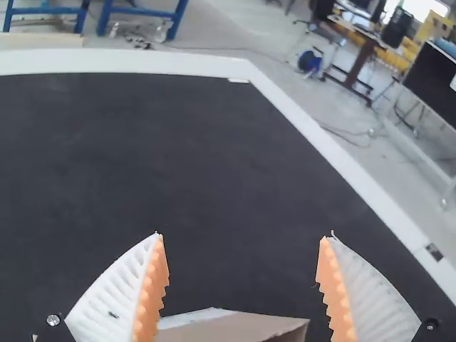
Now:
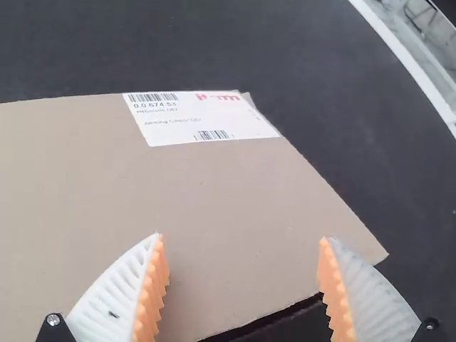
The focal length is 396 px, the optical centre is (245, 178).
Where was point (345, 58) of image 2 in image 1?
[314, 223]
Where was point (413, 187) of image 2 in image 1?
hidden
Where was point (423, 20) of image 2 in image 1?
[414, 115]
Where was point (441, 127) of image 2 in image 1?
[407, 258]
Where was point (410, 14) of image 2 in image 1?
[400, 113]
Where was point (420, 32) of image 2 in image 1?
[412, 130]
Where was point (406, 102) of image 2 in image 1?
[371, 248]
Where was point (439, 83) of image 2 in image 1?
[434, 178]
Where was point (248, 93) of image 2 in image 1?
hidden
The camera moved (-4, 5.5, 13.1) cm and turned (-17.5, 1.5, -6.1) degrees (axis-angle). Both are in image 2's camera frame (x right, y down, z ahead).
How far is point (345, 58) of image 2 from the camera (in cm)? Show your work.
Same point in image 1: (314, 223)
Lens distortion: too large to triangulate
Depth by eye ~ 50.9 cm
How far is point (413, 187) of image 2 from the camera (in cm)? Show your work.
Same point in image 1: hidden, so can't triangulate
Depth by eye ~ 42.3 cm
